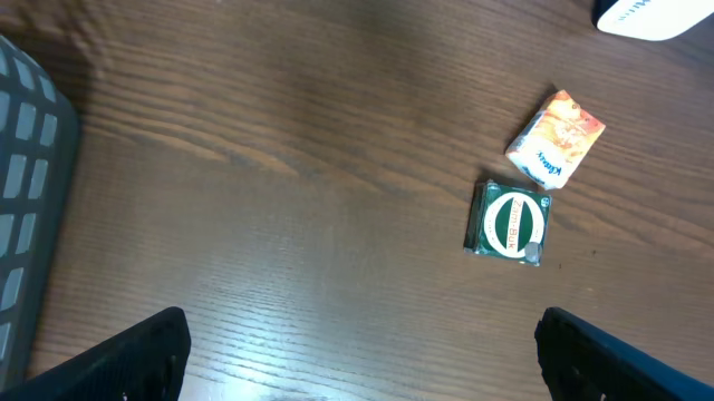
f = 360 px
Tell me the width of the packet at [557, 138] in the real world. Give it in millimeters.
I'd estimate 76 millimeters.
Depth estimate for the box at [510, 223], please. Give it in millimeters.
310 millimeters or so.
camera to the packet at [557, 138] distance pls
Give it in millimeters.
316 millimeters from the camera.
